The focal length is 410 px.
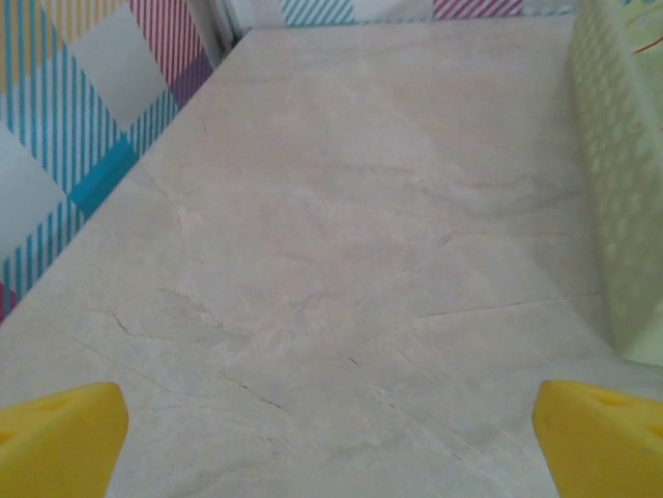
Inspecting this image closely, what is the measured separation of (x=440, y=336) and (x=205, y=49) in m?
0.47

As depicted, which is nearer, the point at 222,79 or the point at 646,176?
the point at 646,176

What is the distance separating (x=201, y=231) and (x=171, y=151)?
10.6cm

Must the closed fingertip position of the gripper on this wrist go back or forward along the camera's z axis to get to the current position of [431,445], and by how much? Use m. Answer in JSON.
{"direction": "forward", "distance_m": 0.074}

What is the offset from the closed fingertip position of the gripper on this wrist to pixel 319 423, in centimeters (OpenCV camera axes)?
(-0.3, 4.2, 8.8)

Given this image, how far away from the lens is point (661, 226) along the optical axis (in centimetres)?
13.5

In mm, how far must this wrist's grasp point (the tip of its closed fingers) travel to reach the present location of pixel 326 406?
98

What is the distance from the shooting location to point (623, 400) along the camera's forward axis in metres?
0.08

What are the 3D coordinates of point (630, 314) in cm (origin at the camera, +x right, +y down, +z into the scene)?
(12.1, 2.6, 16.0)

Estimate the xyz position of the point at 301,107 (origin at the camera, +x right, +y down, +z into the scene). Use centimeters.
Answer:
(-2.0, -12.2, 34.8)

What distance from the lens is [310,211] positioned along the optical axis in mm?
266

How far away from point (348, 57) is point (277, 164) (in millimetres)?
160

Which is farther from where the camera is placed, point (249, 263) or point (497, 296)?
point (249, 263)

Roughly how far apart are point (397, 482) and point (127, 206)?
0.845ft

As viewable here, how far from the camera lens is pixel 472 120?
0.30 meters

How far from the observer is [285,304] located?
22.3 centimetres

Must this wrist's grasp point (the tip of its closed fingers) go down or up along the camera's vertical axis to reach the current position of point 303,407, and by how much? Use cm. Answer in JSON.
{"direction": "down", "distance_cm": 3.7}

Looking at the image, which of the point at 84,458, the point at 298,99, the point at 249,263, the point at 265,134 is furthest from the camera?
the point at 298,99

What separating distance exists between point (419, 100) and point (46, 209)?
1.043ft

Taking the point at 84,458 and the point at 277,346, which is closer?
the point at 84,458

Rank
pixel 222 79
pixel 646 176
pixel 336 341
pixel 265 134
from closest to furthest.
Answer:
pixel 646 176, pixel 336 341, pixel 265 134, pixel 222 79

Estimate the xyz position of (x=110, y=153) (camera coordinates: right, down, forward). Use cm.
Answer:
(-20.6, -9.3, 38.7)

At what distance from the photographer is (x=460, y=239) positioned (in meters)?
0.23

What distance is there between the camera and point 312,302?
0.22m

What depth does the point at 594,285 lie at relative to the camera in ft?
0.65

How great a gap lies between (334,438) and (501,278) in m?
0.12

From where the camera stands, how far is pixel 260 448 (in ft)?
0.58
